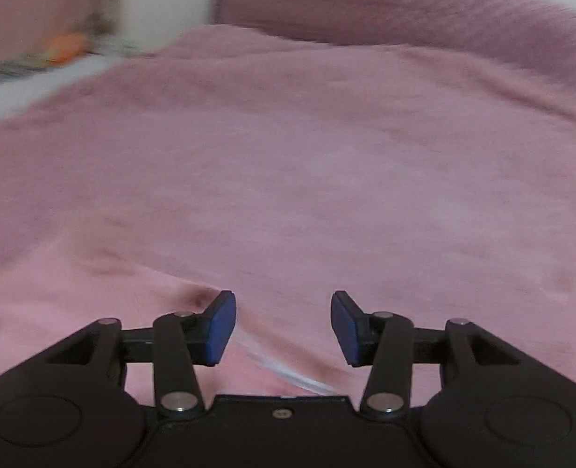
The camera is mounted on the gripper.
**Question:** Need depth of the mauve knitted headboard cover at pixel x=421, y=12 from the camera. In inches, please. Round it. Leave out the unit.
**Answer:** 36

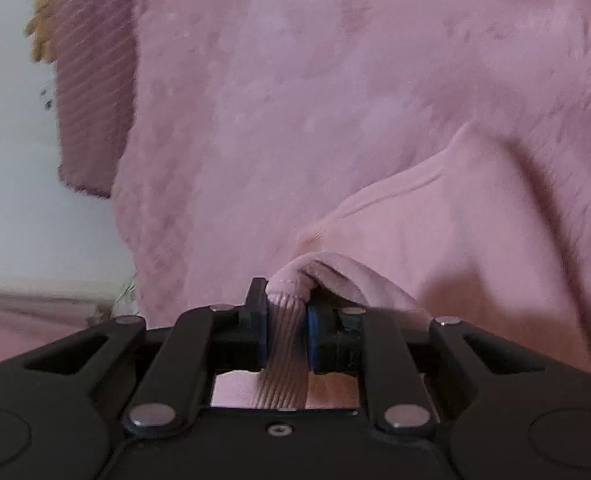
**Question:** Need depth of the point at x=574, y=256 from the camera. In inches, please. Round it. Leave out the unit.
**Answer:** 6

